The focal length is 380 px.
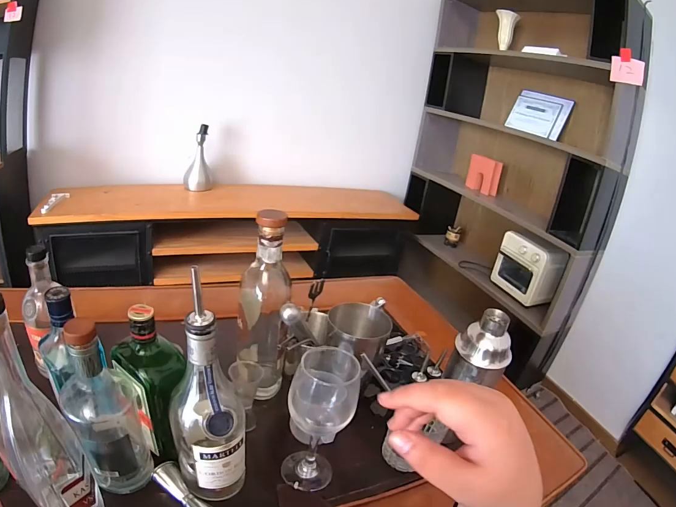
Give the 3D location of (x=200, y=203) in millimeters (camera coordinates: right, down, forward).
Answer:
(-606, -225, 1585)

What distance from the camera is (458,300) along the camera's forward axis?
6.712 feet

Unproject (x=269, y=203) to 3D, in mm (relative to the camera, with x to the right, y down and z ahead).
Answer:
(-305, -226, 1666)

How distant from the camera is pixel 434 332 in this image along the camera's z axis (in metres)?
0.841

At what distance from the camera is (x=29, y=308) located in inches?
16.24

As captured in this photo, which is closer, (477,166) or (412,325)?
(412,325)

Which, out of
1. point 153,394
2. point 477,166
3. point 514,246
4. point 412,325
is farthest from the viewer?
point 477,166

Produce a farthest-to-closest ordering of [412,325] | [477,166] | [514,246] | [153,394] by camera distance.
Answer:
[477,166] → [514,246] → [412,325] → [153,394]

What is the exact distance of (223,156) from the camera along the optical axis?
1.701 meters

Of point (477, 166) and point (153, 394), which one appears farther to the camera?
point (477, 166)

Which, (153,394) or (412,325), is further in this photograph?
(412,325)

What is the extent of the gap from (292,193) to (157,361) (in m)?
1.478

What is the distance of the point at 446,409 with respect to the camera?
0.197 m

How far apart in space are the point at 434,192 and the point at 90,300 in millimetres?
1915

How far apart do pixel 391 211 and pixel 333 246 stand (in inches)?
14.33

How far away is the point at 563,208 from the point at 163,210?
1.670 meters

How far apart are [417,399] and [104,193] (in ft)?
5.182

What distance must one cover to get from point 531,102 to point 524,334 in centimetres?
117.5

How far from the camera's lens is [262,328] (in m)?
0.521

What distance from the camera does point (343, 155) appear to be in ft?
6.015

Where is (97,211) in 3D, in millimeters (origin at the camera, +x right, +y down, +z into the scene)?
(-929, -165, 1240)

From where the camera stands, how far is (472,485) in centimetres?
18.1

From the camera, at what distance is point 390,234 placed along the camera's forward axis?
196.6 cm
